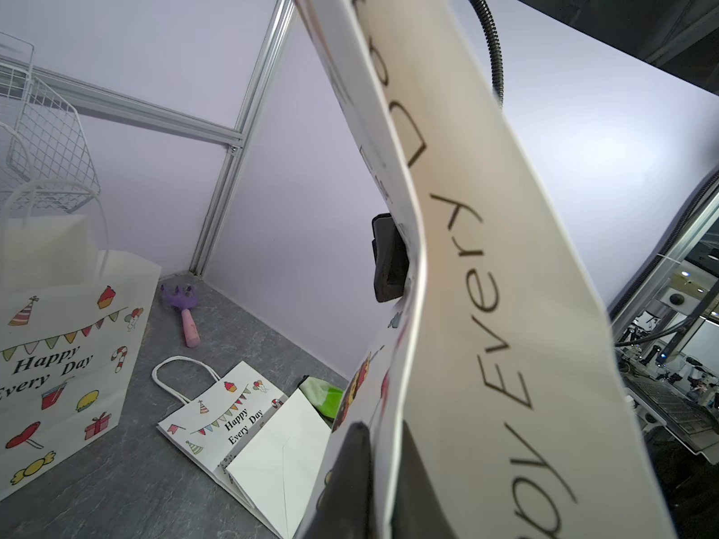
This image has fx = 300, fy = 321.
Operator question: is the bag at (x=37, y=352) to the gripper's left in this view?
Yes
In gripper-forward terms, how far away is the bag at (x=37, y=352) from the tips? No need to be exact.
Roughly 17 cm.
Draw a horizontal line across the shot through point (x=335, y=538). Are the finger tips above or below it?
Above.
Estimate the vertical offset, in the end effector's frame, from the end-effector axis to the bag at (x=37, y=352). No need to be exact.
Down 12 cm.
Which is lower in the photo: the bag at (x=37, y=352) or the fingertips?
The fingertips.
